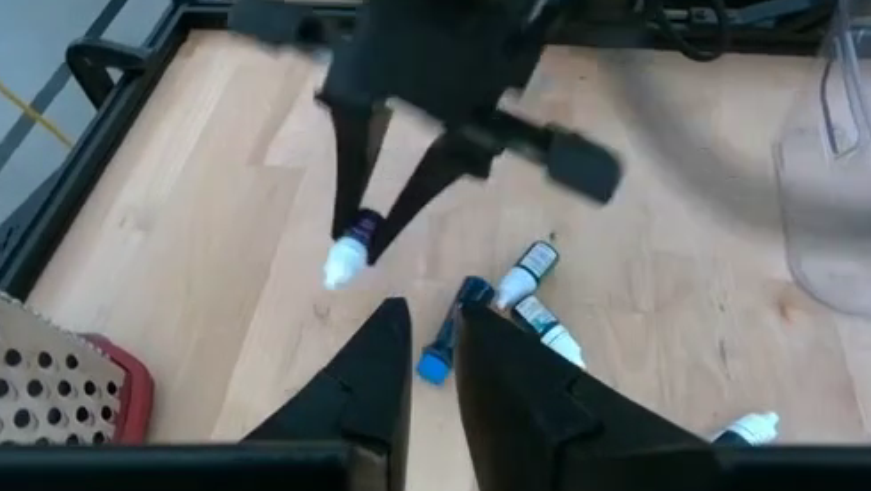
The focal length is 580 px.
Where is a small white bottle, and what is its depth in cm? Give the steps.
Pixel: (530, 310)
Edges: (521, 301), (585, 366)
Apparent size = sqrt((585 - 521)^2 + (366 - 301)^2) = 91 px
Real size: about 4.7 cm
Distance = focal length * real size / apparent size = 580 * 4.7 / 91 = 30.0 cm
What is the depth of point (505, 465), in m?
0.076
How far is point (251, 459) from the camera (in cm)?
3.5
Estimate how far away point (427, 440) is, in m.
0.301
